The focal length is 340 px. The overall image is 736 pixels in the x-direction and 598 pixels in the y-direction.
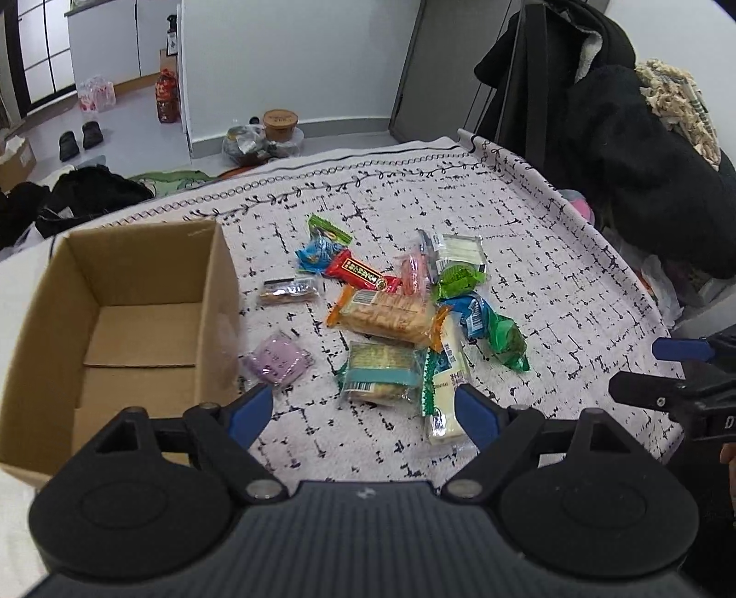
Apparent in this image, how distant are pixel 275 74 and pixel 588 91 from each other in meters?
1.141

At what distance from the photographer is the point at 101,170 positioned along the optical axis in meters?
0.785

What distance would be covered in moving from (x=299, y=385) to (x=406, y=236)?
0.707 ft

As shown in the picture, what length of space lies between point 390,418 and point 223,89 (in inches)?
52.35

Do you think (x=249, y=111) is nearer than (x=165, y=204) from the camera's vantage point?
No

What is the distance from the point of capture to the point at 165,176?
1.086 m

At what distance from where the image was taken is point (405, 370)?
26.3 centimetres

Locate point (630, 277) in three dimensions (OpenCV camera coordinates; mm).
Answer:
(360, -41, 358)

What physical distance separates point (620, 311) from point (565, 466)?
1.399 ft

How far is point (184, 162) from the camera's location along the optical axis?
1.153 meters

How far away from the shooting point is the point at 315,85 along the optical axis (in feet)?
3.899

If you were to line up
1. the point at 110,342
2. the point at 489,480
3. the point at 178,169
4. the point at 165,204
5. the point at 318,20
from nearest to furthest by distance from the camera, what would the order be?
the point at 489,480 < the point at 110,342 < the point at 165,204 < the point at 318,20 < the point at 178,169

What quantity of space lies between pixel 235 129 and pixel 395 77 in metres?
0.753

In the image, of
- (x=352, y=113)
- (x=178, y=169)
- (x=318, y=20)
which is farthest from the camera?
(x=352, y=113)

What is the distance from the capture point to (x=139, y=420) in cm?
7.8

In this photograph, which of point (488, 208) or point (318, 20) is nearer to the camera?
point (488, 208)

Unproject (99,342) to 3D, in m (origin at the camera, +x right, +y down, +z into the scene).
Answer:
(-0.253, 0.034, 0.253)

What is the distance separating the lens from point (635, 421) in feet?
0.936

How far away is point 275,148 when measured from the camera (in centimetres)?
116.3

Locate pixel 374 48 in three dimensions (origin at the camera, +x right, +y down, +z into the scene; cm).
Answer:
(4.2, -108.1, 112.7)

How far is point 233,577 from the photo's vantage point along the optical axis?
0.036 meters

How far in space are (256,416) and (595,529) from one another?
0.110 m
